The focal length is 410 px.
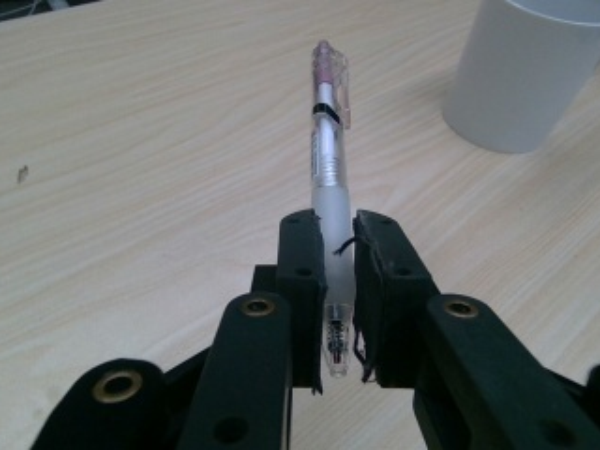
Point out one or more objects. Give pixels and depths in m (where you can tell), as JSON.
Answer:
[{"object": "clear pen", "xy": [325, 160]}, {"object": "white cup", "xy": [537, 72], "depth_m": 0.252}]

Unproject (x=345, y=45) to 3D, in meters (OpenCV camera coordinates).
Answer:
(0.044, -0.172, 0.390)

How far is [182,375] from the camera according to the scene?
68mm

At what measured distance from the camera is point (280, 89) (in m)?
0.34

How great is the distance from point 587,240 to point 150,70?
349 millimetres

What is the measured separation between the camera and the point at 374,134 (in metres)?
0.31

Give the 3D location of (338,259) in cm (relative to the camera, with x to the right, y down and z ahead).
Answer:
(1.0, 0.9, 11.0)

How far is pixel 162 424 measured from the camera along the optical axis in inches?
2.38

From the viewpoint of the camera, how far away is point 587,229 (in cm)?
25.9

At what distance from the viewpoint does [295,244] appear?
0.304 feet

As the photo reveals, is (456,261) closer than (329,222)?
No

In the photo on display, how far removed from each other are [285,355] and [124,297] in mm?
172

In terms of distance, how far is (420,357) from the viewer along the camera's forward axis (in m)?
0.08

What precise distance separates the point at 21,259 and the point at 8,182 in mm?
65

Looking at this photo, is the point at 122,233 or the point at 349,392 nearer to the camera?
the point at 349,392

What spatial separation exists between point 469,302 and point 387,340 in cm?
1.7

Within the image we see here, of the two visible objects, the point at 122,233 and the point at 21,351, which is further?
the point at 122,233

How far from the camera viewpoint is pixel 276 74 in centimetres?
35.0
